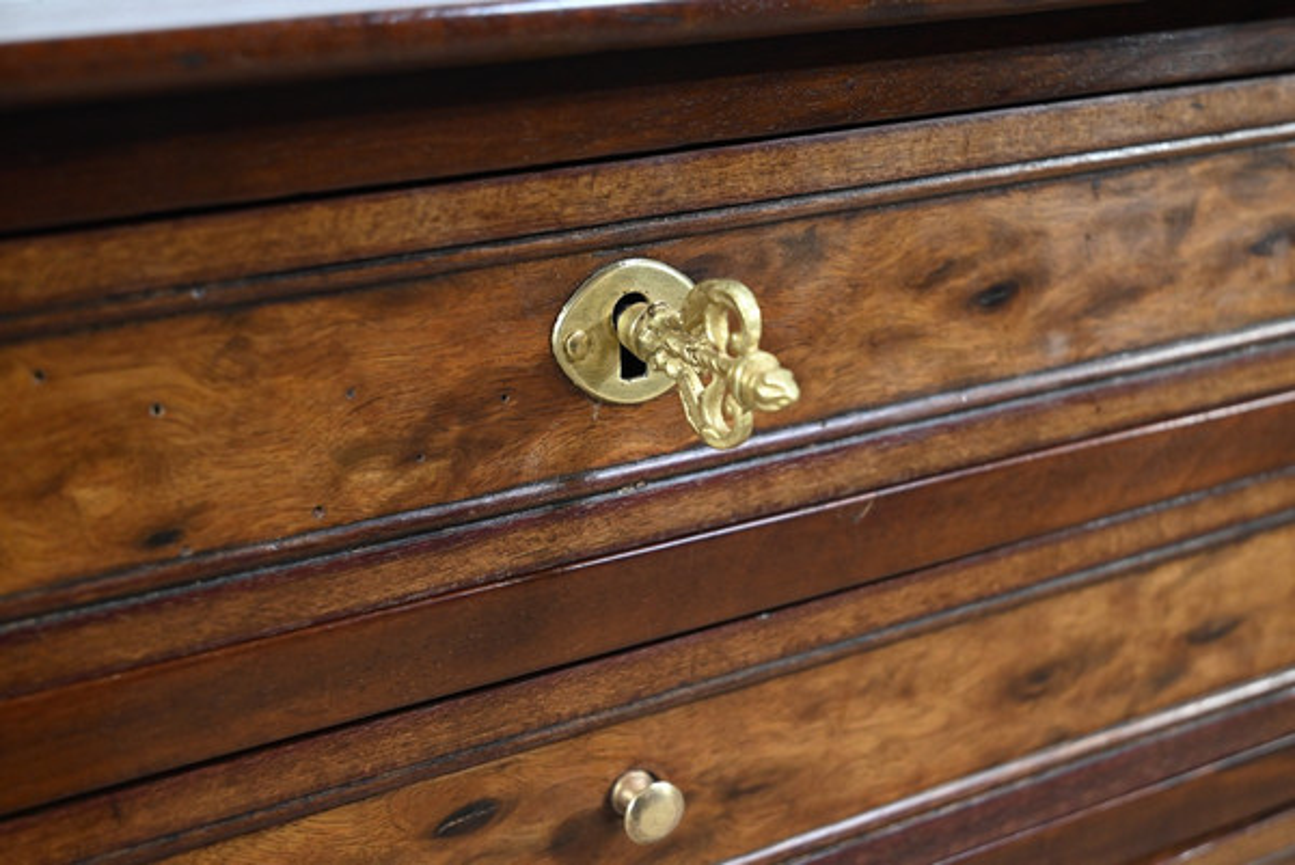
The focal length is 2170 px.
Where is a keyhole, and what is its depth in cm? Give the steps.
Location: (626, 354)
Edges: (626, 294), (631, 380)
Size in pixels = √((631 − 626)² + (380 − 294)²) = 86 px
Physical size ≈ 1.9 cm
Distance = focal length × physical size ÷ size in pixels = 2170 × 1.9 ÷ 86 = 47.9 cm
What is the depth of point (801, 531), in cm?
50.7
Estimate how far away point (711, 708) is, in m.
0.516
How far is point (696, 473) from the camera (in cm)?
49.1
